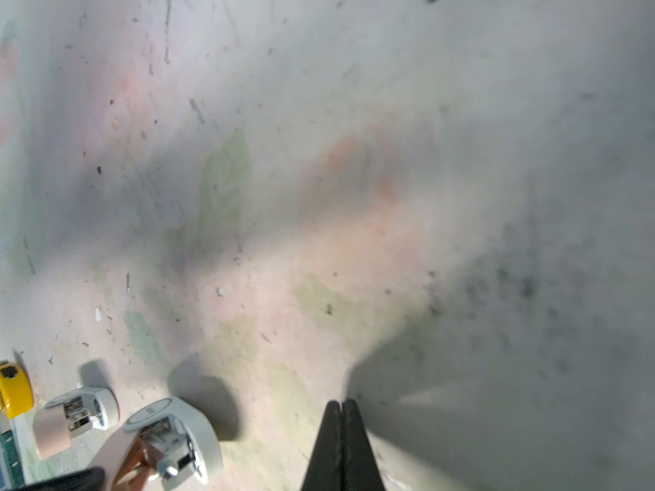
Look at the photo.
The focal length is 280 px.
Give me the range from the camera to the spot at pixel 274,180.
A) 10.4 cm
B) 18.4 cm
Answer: A
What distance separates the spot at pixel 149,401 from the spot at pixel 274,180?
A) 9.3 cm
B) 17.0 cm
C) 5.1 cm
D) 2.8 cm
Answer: B
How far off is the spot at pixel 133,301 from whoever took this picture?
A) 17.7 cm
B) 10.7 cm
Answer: A
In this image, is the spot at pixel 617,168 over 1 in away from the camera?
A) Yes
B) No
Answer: A
